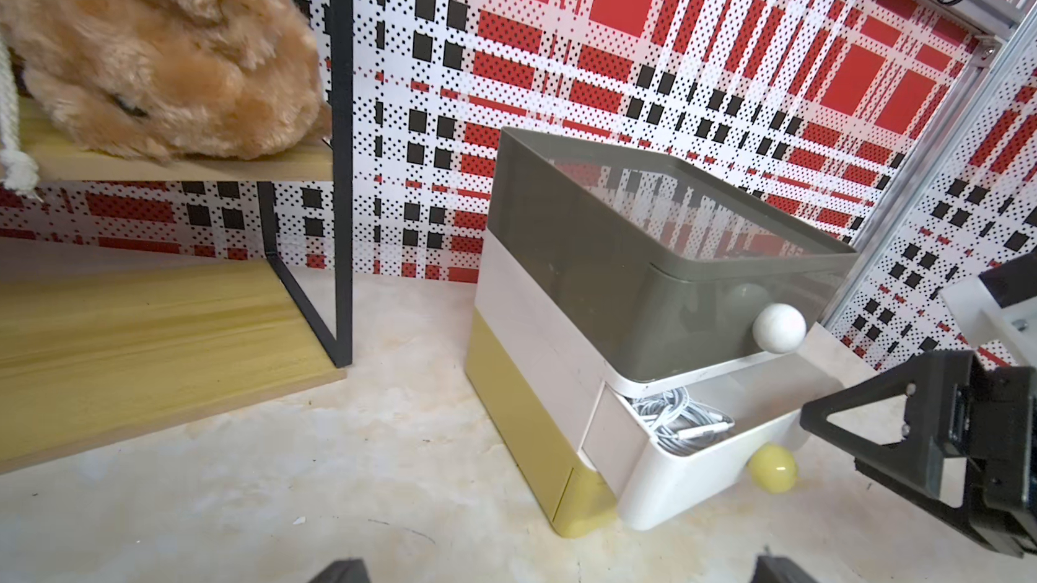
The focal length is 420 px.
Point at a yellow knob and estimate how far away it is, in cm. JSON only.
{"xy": [772, 465], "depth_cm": 26.2}
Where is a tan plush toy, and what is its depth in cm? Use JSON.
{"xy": [169, 65], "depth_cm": 17.9}
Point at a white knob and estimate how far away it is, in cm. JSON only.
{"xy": [780, 326], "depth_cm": 24.5}
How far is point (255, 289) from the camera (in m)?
0.414
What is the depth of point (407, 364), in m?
0.409
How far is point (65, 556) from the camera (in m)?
0.224
